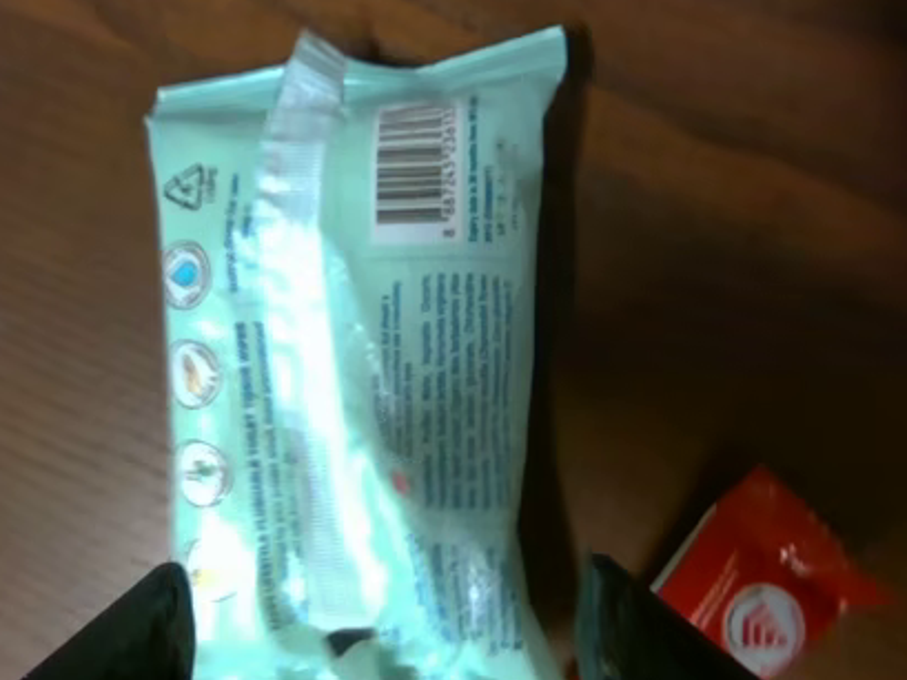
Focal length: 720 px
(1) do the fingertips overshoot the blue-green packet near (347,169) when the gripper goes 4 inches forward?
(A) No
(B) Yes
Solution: B
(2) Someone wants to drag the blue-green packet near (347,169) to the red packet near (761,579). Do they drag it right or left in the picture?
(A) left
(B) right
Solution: B
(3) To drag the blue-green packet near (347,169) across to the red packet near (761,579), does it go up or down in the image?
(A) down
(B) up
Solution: A
